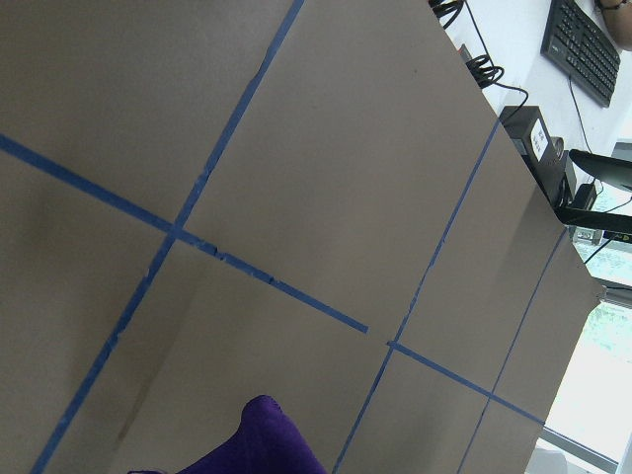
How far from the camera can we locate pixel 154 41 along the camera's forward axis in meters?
0.372

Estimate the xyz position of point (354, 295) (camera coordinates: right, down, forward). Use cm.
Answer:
(4.9, 7.4, 60.4)

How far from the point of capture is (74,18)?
332mm

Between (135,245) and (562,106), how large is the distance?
3.681ft

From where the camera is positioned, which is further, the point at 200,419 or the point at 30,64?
the point at 200,419

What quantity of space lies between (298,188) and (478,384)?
0.636 m

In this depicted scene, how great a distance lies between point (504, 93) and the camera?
0.935 m

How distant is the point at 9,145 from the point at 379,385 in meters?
0.556

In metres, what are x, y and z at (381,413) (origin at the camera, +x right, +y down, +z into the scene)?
(0.100, 0.267, 0.706)

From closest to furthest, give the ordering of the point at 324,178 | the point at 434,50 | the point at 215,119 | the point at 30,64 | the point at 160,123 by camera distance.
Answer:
1. the point at 30,64
2. the point at 160,123
3. the point at 215,119
4. the point at 324,178
5. the point at 434,50

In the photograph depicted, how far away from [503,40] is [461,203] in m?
0.398

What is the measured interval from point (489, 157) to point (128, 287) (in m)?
0.602

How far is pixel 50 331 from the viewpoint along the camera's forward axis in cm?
36.5

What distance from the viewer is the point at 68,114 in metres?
0.342

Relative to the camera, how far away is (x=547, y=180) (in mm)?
1009

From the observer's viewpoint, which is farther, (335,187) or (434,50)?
(434,50)

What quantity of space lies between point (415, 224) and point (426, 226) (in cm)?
2.7

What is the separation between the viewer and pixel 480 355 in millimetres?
893

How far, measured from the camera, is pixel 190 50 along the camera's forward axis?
1.290 feet

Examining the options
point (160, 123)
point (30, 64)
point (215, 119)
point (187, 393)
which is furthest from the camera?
point (187, 393)

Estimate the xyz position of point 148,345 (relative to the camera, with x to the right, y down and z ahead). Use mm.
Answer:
(-155, 97, 424)

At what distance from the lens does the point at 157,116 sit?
0.386m

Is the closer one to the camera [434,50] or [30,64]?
[30,64]
